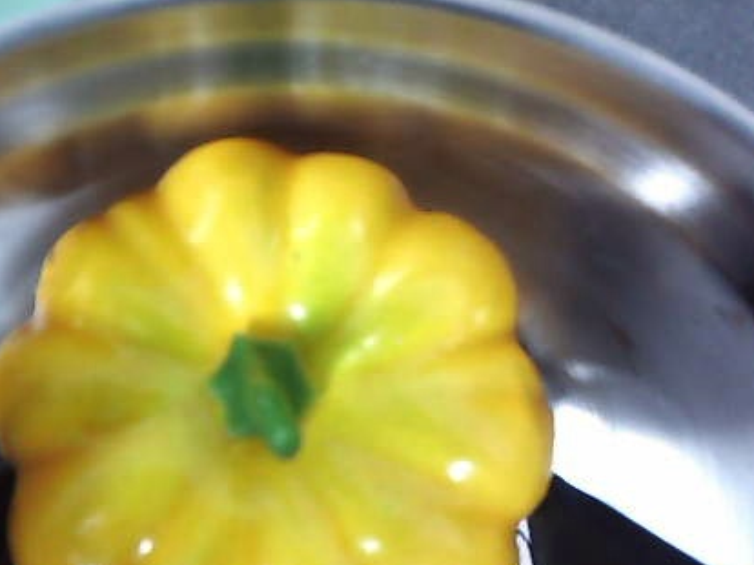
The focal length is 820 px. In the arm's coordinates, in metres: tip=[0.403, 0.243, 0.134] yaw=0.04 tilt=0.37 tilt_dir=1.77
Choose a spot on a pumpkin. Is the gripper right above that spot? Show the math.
Pumpkin: at (266, 431)
Where the gripper would land: (277, 495)
Gap right in the picture: about 0.000 m
Gap up in the picture: about 0.014 m
Picture right, in the arm's axes = (cos(yaw), sin(yaw)) = (cos(0.04), sin(0.04)) = (0.999, 0.040)
Picture up, in the arm's axes = (-sin(yaw), cos(yaw)) = (-0.040, 0.999)
Move = gap right * picture right + gap up * picture up = 0.000 * (0.999, 0.040) + 0.014 * (-0.040, 0.999) = (-0.001, 0.014) m
Target = tip + move = (0.403, 0.243) + (-0.001, 0.014) = (0.402, 0.257) m
Distance to move = sqrt((-0.001)^2 + 0.014^2) = 0.014 m
Lined up (within 0.02 m)? 0.014 < 0.02, so yes
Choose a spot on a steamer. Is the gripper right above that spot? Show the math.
Steamer: at (694, 412)
Where the gripper would land: (277, 495)
Gap right in the picture: about 0.073 m
Gap up in the picture: about 0.009 m
Picture right, in the arm's axes = (cos(yaw), sin(yaw)) = (cos(0.04), sin(0.04)) = (0.999, 0.040)
Picture up, in the arm's axes = (-sin(yaw), cos(yaw)) = (-0.040, 0.999)
Move = gap right * picture right + gap up * picture up = 0.073 * (0.999, 0.040) + 0.009 * (-0.040, 0.999) = (0.073, 0.012) m
Target = tip + move = (0.403, 0.243) + (0.073, 0.012) = (0.476, 0.255) m
Distance to move = sqrt(0.073^2 + 0.012^2) = 0.074 m
Lined up (within 0.02 m)? 0.074 >= 0.02, so no
